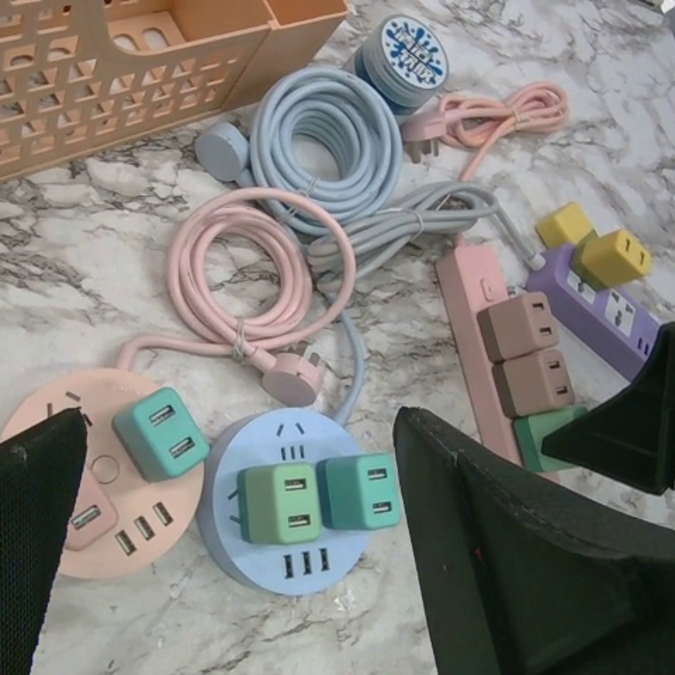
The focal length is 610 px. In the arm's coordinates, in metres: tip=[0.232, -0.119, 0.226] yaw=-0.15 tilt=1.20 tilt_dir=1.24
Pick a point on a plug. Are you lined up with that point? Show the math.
Plug: pixel (158, 432)
Going straight down, the gripper lands at: (86, 479)
Error right in the image ≈ 0.019 m
Error up in the image ≈ 0.018 m
Image right, in the arm's axes = (cos(yaw), sin(yaw)) = (cos(-0.15), sin(-0.15)) = (0.989, -0.149)
Image up, in the arm's axes = (-sin(yaw), cos(yaw)) = (0.149, 0.989)
Move = error right × image right + error up × image up = 0.019 × (0.989, -0.149) + 0.018 × (0.149, 0.989) = (0.021, 0.015) m
New position = tip + move = (0.232, -0.119) + (0.021, 0.015) = (0.253, -0.104) m
Distance to move = √(0.021² + 0.015²) = 0.026 m
Lined up (within 0.02 m)? 0.026 ≥ 0.02, so no
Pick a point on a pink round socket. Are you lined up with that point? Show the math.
Pink round socket: pixel (153, 505)
Going straight down, the gripper lands at: (86, 479)
Error right in the image ≈ 0.032 m
Error up in the image ≈ -0.014 m
Image right, in the arm's axes = (cos(yaw), sin(yaw)) = (cos(-0.15), sin(-0.15)) = (0.989, -0.149)
Image up, in the arm's axes = (-sin(yaw), cos(yaw)) = (0.149, 0.989)
Move = error right × image right + error up × image up = 0.032 × (0.989, -0.149) + (-0.014) × (0.149, 0.989) = (0.030, -0.019) m
New position = tip + move = (0.232, -0.119) + (0.030, -0.019) = (0.262, -0.138) m
Distance to move = √(0.030² + (-0.019)²) = 0.036 m
Lined up (within 0.02 m)? 0.036 ≥ 0.02, so no
